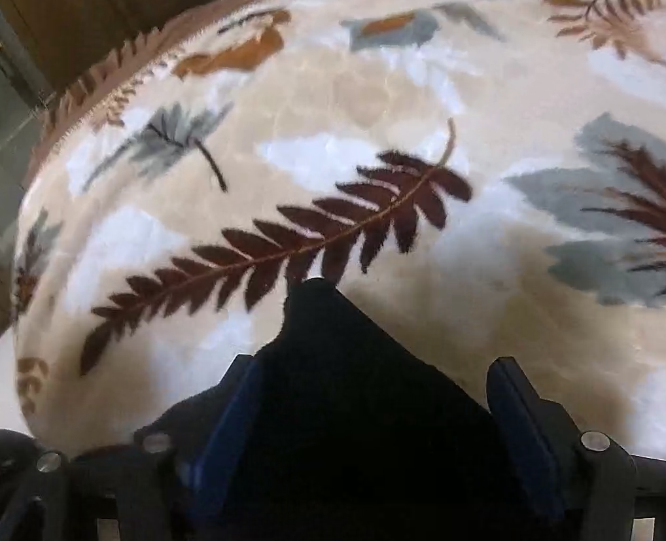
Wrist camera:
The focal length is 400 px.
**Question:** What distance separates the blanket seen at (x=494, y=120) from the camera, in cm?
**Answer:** 19.8cm

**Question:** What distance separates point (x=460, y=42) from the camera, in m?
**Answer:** 0.227m

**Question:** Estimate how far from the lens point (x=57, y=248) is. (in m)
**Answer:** 0.261m

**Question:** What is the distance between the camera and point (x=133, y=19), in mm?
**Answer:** 714mm

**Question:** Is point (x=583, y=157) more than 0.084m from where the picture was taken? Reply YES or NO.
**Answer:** YES

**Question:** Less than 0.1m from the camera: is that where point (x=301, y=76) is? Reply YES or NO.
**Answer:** NO

